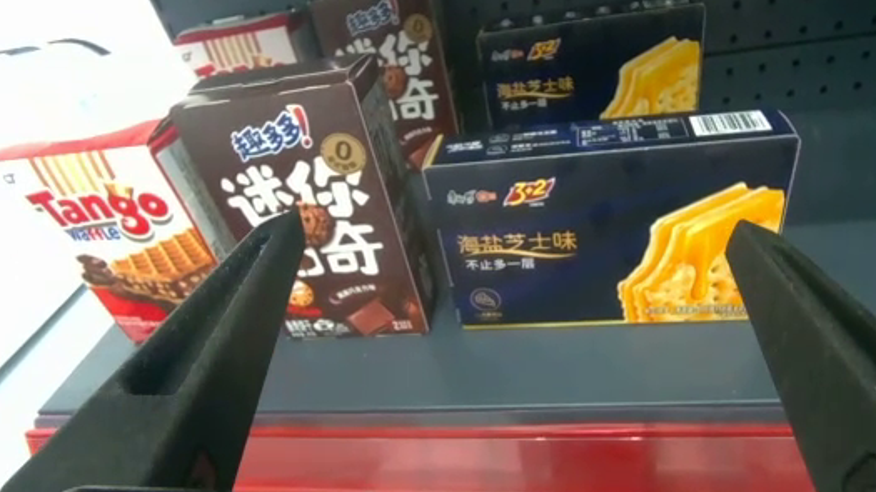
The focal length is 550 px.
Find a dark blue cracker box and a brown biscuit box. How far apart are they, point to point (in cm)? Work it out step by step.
Dark blue cracker box: at (589, 210), depth ≈ 25.2 cm
Brown biscuit box: at (284, 127), depth ≈ 23.7 cm
Difference in the image plane ≈ 13.9 cm
Depth difference = 25.2 - 23.7 = 1.5 cm
Distance = √(difference in the image plane² + depth difference²) = √(13.9² + 1.5²) = 14.0 cm
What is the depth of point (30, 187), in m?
0.271
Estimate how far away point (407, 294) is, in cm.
28.8
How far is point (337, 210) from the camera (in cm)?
26.0
